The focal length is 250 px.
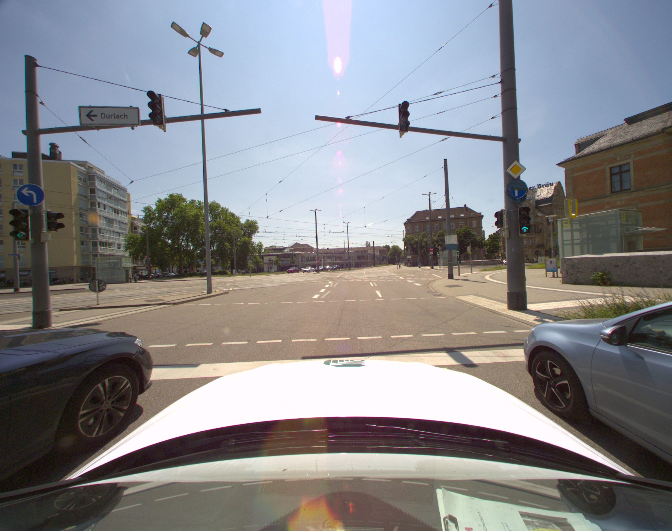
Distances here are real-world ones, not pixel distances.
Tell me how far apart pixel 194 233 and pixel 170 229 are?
15.6ft

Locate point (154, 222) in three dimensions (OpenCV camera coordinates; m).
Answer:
(-44.04, -9.59, 59.52)

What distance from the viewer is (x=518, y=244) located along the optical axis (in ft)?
261

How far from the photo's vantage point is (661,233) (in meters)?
20.7

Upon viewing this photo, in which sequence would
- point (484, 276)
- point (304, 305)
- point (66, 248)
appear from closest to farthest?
1. point (304, 305)
2. point (484, 276)
3. point (66, 248)

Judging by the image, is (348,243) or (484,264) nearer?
(484,264)

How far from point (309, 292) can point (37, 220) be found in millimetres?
62500

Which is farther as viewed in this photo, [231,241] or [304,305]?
[231,241]

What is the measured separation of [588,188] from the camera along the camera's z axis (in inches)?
966

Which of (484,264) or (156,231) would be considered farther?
(156,231)

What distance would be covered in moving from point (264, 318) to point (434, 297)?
7815 mm

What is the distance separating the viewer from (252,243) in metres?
76.0

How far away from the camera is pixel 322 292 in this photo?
14680 mm

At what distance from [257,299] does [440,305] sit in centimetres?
821

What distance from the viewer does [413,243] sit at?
7752 centimetres

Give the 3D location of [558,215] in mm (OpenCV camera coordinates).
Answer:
(14603, -3241, 16874)

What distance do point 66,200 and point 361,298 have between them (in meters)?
64.6

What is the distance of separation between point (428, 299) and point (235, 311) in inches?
304

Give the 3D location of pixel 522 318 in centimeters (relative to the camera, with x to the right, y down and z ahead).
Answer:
(490, 144, 680)

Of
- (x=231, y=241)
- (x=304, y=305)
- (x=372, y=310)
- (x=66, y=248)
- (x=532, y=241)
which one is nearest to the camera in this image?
(x=372, y=310)

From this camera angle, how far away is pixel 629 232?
1646cm

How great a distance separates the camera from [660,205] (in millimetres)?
20648

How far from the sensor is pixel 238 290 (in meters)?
17.5
